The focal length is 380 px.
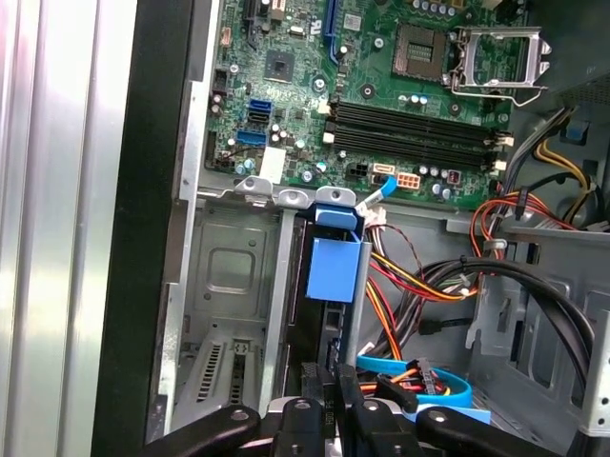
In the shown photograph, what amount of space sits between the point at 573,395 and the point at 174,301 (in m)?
0.232

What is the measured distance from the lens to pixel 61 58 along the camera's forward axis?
11.24 inches

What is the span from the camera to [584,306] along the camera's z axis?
0.729 ft

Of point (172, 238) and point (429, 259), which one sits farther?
point (429, 259)

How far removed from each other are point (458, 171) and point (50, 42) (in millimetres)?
333

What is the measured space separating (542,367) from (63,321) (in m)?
0.384

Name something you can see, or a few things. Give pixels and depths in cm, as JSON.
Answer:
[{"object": "disk", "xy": [335, 271], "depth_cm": 16.0}]

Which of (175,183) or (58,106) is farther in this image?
(58,106)

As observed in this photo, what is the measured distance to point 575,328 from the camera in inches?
8.58

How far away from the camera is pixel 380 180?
0.944 ft

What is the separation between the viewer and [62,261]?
0.297 m

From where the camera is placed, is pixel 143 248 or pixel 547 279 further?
pixel 547 279

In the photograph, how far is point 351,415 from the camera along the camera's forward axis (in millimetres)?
108

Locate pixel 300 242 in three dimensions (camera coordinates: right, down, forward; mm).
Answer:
(-2, 4, 164)

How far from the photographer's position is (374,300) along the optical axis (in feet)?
0.832

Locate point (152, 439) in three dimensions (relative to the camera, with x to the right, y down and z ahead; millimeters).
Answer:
(-58, 79, 143)

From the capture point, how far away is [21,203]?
0.950ft

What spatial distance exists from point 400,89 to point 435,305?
185 mm
